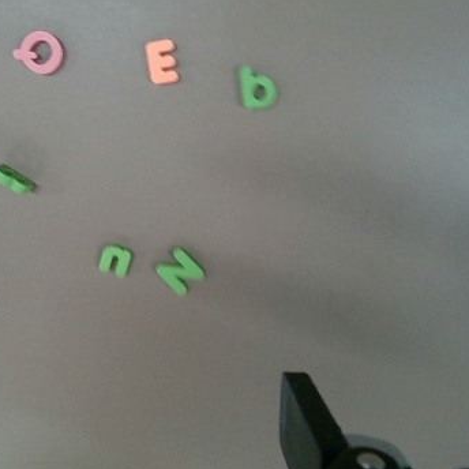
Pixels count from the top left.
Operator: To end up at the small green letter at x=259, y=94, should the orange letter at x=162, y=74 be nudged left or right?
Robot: Right.
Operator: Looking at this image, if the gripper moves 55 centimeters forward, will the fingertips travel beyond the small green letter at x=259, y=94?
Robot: Yes.
